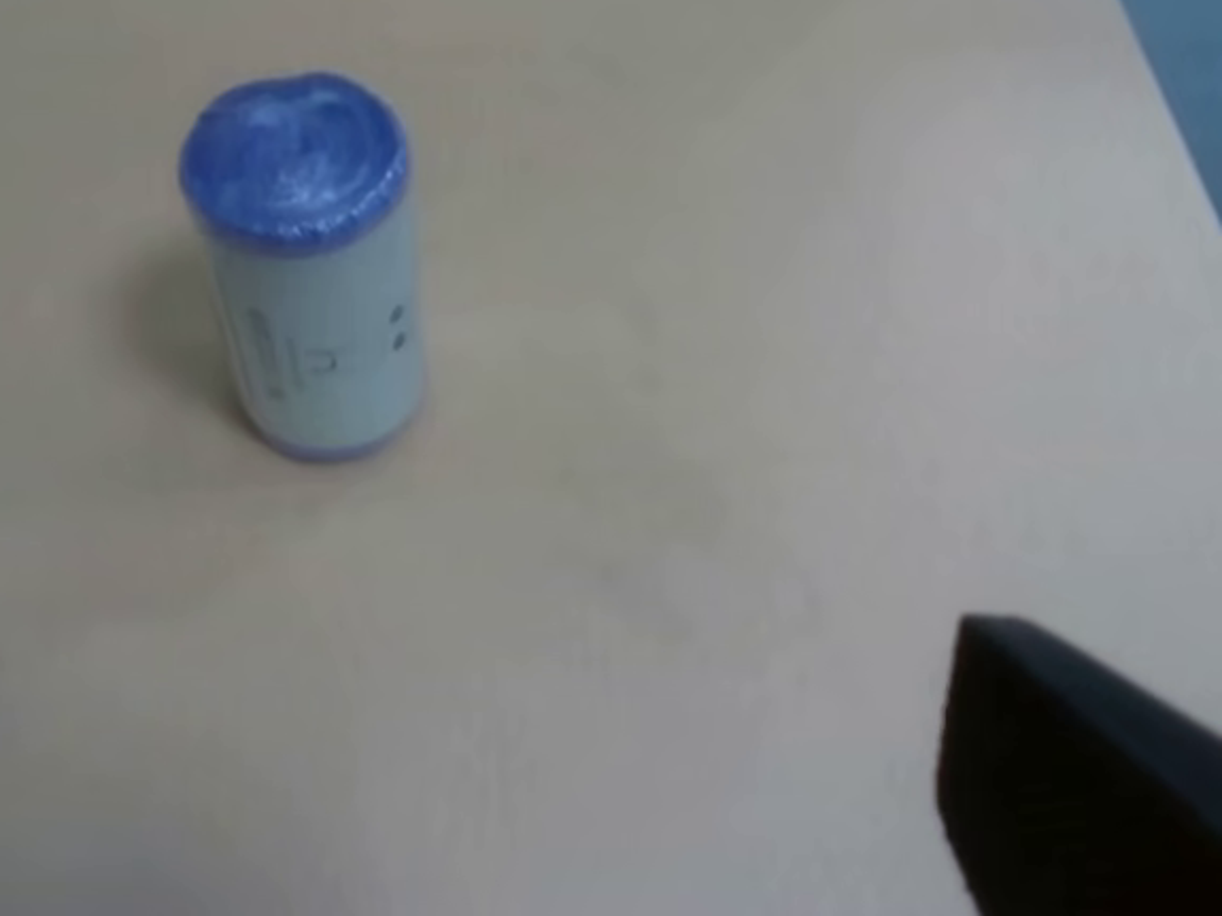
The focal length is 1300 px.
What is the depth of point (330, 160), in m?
0.357
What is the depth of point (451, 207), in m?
0.512
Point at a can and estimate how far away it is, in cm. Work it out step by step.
Pixel: (313, 277)
Opposite edges: (215, 278), (418, 257)
Apparent span = sqrt((418 - 215)^2 + (278 - 257)^2) = 204 px
Physical span: about 5.9 cm
Depth = focal length * physical span / apparent span = 1300 * 5.9 / 204 = 37.6 cm
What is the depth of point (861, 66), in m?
0.572
